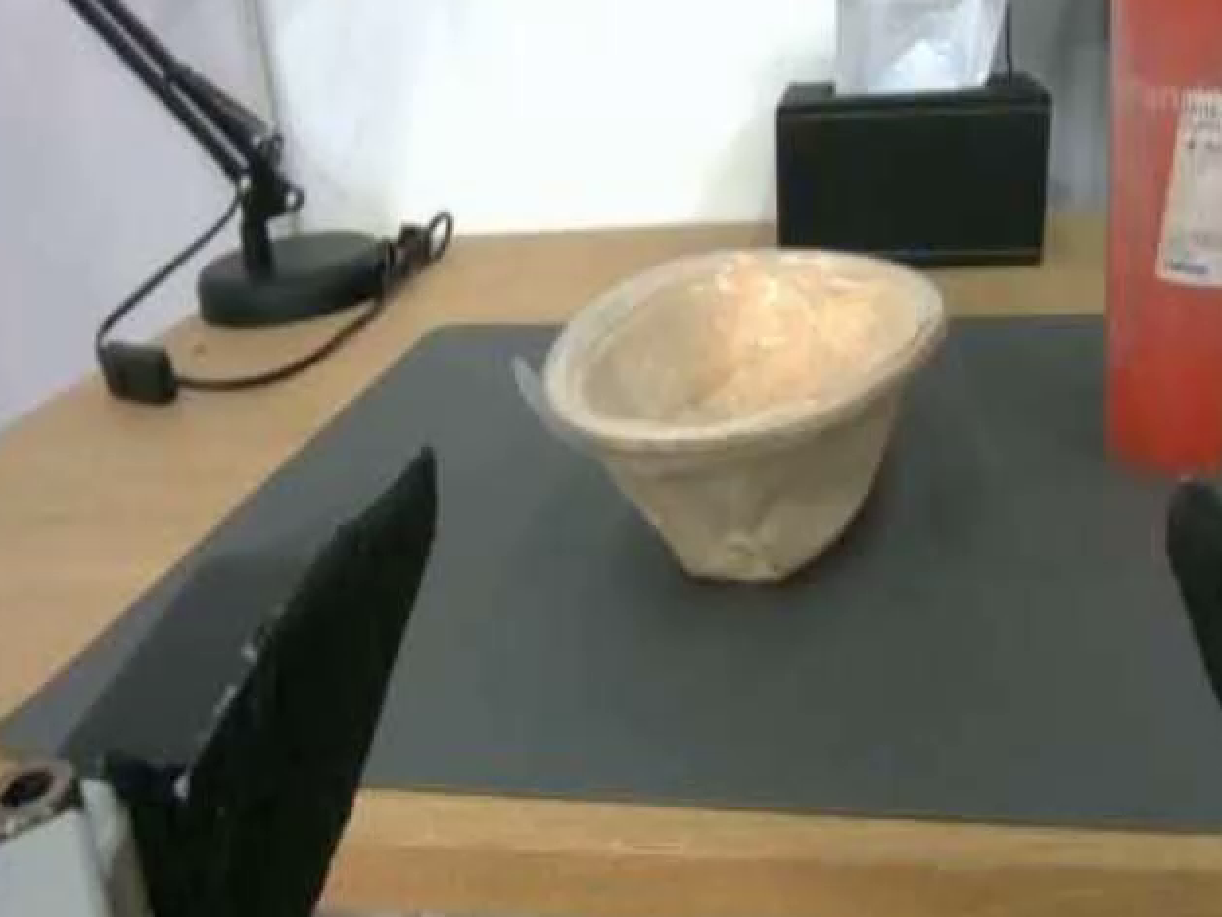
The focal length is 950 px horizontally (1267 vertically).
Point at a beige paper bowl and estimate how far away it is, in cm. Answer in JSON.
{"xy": [729, 379], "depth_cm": 45.2}
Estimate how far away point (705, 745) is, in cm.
31.0
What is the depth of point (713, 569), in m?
0.372
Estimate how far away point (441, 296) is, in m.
0.742
